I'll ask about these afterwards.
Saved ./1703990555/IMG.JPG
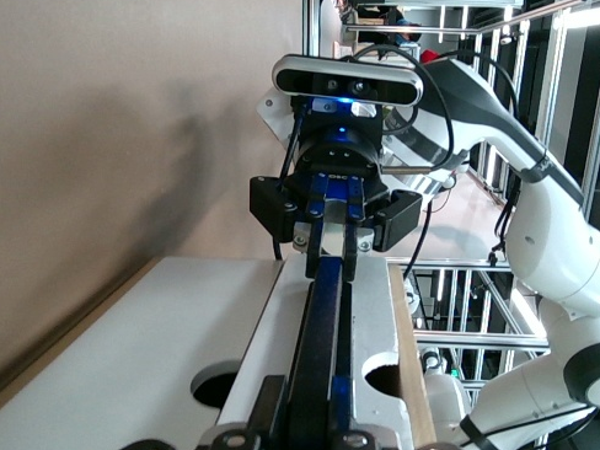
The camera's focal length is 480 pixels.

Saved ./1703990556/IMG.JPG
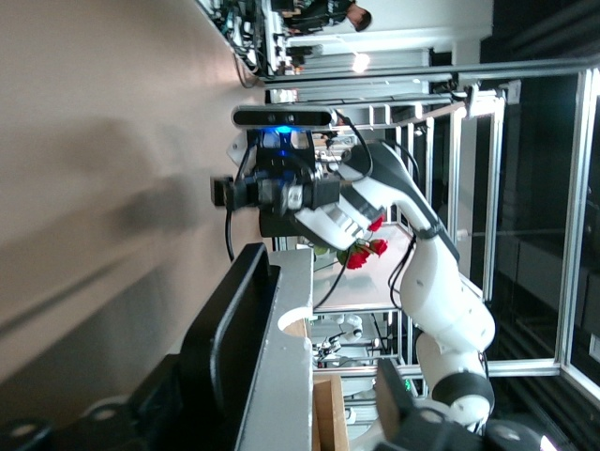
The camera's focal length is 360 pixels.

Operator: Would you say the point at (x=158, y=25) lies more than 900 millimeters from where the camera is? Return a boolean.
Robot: false
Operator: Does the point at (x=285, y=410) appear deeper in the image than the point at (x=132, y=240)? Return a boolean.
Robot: false
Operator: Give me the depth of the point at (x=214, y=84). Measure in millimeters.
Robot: Close to 719 millimeters.
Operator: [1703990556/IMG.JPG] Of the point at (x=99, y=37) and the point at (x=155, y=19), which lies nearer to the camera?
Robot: The point at (x=99, y=37).
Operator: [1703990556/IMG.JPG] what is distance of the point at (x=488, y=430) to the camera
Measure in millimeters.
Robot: I'd say 100 millimeters.
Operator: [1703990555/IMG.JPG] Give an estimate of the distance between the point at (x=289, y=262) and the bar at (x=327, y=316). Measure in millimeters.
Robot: Approximately 144 millimeters.
